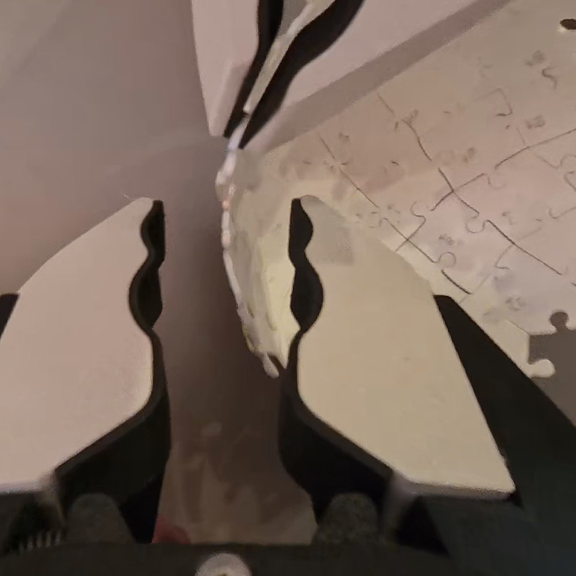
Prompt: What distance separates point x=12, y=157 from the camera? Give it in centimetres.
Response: roughly 16.3 cm

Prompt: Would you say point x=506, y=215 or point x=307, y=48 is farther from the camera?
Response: point x=506, y=215

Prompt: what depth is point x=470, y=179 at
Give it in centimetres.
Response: roughly 17.1 cm

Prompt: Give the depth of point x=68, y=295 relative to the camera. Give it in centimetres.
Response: roughly 8.8 cm

